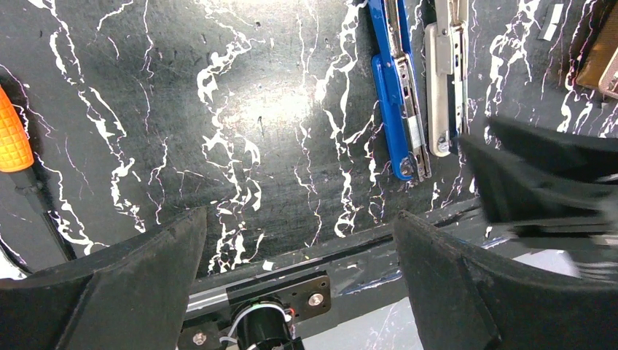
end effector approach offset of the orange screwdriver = 77 millimeters
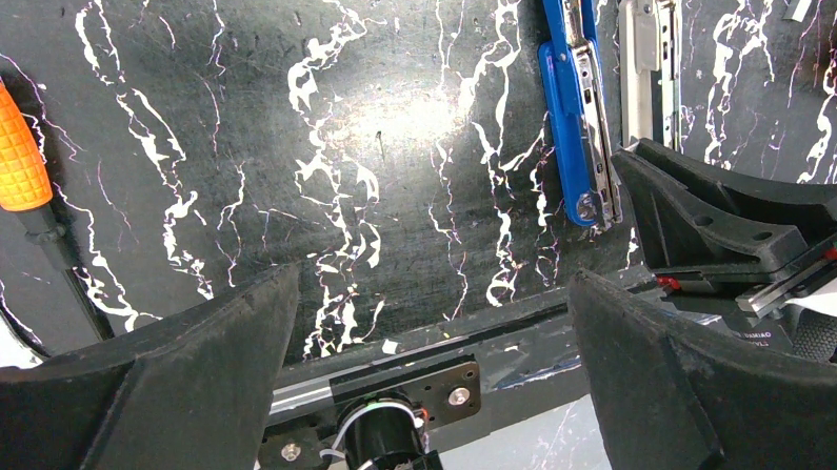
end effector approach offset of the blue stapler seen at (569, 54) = 185 millimeters
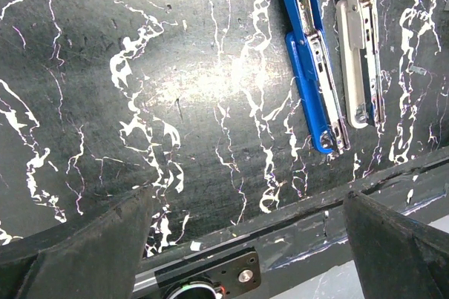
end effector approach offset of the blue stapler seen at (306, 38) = 196 millimeters
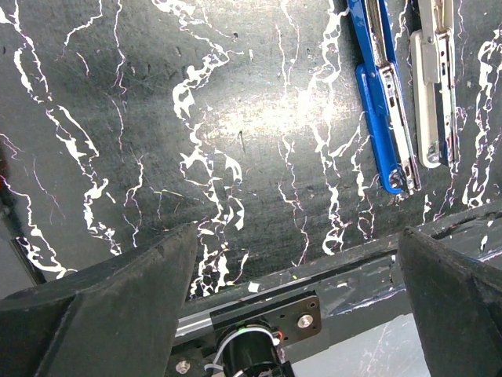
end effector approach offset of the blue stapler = 188 millimeters
